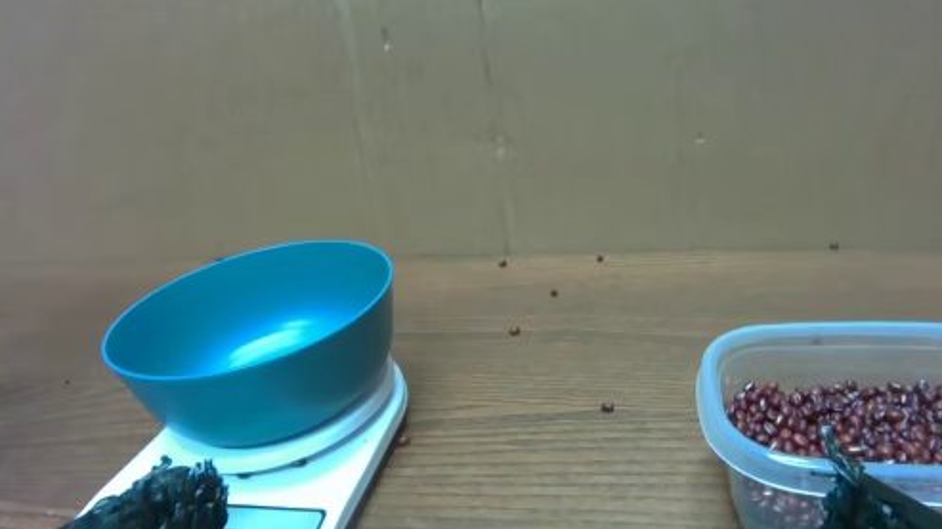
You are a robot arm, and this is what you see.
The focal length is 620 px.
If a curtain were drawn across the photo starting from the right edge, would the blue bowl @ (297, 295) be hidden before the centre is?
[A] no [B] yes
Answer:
A
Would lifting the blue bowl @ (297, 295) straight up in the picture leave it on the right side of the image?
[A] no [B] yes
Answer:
A
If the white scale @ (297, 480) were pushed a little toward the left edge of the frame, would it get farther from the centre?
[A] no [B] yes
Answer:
B
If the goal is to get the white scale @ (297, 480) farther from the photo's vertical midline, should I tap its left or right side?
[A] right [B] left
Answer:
A
